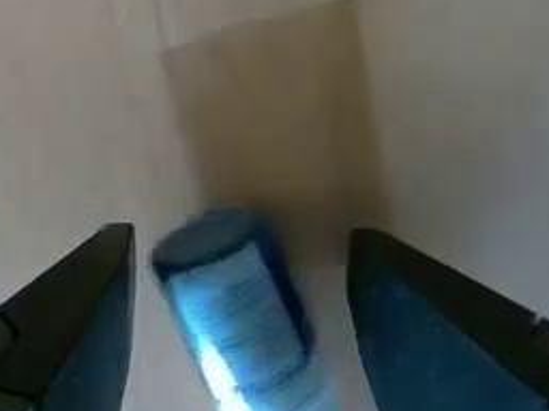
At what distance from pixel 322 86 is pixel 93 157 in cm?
3.7

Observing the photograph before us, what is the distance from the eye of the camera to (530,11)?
0.341ft

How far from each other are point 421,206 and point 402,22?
0.029 m

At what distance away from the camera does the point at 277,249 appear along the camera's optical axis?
0.111 metres

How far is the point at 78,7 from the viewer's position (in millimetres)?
100

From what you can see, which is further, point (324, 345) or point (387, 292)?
point (324, 345)

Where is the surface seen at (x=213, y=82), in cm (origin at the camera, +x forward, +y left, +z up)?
(10.4, 0.9, 1.9)

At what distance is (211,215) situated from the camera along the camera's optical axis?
110mm

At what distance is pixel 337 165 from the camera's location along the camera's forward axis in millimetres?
109

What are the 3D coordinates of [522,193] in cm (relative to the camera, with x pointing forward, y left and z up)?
(11.2, -3.8, 0.2)

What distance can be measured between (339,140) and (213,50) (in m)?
0.024

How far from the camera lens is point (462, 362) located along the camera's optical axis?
7.8cm

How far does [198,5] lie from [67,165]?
1.28 inches

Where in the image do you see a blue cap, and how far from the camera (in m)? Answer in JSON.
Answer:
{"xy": [211, 242], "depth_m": 0.104}

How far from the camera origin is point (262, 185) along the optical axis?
109 mm

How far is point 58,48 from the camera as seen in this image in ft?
0.332
